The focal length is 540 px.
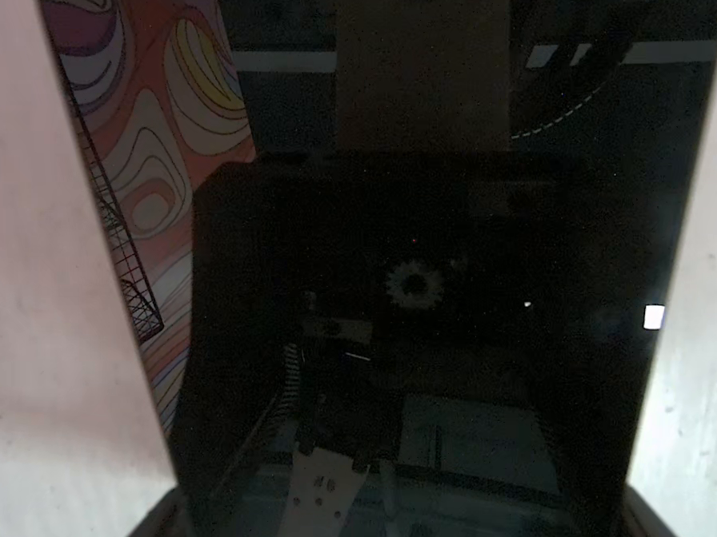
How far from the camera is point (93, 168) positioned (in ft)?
0.28

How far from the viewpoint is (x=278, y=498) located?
0.292 feet

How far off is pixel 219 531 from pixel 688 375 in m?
0.09

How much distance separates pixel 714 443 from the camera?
112mm

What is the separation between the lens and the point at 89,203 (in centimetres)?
8.8

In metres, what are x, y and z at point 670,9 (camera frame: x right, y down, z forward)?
(0.042, -0.032, 0.066)

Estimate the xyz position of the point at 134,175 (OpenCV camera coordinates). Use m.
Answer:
(-0.034, -0.014, 0.084)

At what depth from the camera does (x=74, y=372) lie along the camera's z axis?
0.329 feet

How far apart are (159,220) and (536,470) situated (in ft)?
0.22

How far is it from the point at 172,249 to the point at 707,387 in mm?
104

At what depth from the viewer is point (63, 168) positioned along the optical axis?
0.280 ft

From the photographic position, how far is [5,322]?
9.6 cm

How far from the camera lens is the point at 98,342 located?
0.10 meters

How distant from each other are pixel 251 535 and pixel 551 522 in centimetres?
4.8

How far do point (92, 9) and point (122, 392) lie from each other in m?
0.06

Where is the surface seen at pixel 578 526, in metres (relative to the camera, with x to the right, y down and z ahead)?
(0.034, 0.036, 0.083)

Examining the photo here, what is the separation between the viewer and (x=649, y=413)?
4.26 inches
